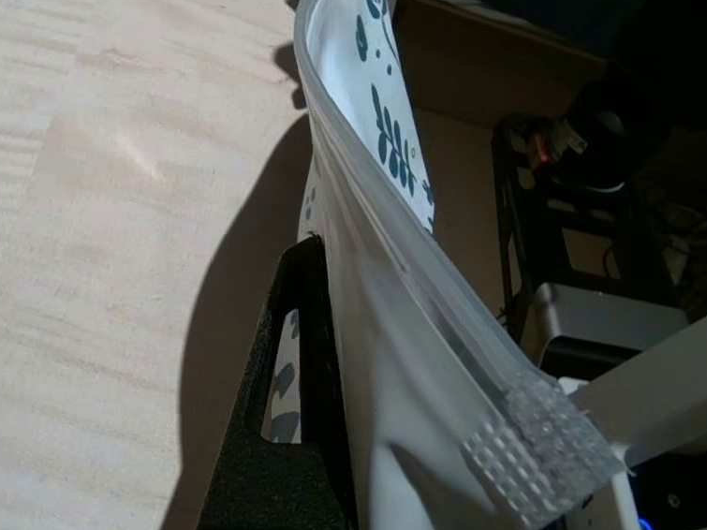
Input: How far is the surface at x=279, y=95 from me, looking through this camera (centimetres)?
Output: 27.4 cm
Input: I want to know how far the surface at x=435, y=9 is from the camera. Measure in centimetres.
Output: 130.2 cm
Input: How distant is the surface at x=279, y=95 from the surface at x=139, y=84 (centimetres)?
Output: 6.3 cm
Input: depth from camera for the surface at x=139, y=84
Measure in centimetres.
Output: 24.3 cm
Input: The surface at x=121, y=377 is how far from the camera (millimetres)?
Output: 174 mm
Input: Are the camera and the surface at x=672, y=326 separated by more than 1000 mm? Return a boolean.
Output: false
